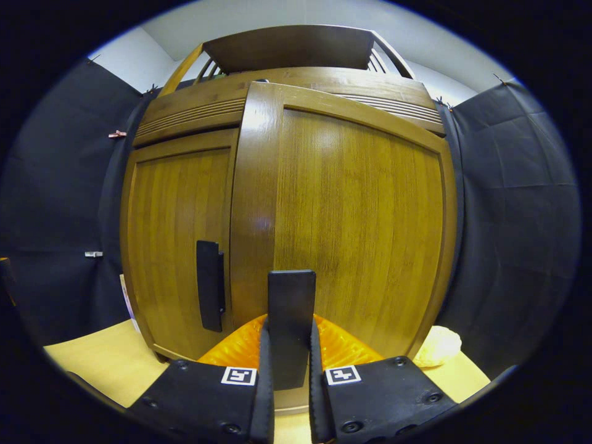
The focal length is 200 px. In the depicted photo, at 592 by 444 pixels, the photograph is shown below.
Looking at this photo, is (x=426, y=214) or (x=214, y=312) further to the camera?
(x=214, y=312)

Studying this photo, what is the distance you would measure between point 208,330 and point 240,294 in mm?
201

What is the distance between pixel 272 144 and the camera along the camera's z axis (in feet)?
0.462

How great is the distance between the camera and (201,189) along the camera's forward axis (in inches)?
9.68

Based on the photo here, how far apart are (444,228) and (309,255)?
6.87 inches

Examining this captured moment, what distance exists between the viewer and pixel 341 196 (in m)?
0.158

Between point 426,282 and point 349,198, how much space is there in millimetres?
154

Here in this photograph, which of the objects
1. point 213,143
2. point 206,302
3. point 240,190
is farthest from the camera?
point 213,143

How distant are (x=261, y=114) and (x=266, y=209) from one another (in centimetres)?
8.9

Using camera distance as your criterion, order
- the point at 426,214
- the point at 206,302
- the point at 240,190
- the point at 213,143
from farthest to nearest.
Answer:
the point at 213,143 → the point at 206,302 → the point at 426,214 → the point at 240,190

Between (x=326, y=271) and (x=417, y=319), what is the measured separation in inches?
6.84

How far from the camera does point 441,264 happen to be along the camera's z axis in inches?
7.53

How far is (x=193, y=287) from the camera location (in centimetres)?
24.8

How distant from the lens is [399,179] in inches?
6.70

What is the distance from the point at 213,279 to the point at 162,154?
0.784 feet

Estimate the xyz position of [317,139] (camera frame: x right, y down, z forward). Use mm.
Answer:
(19, -78, 151)

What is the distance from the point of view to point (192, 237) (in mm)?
247

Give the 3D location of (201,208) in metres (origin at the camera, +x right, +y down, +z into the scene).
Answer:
(-0.127, -0.022, 0.246)

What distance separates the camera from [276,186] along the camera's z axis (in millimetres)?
143

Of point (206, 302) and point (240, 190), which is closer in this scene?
point (240, 190)

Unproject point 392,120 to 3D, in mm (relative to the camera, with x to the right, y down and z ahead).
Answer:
(100, -118, 161)

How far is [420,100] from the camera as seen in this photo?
0.211 m

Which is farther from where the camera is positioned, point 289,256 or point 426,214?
point 426,214
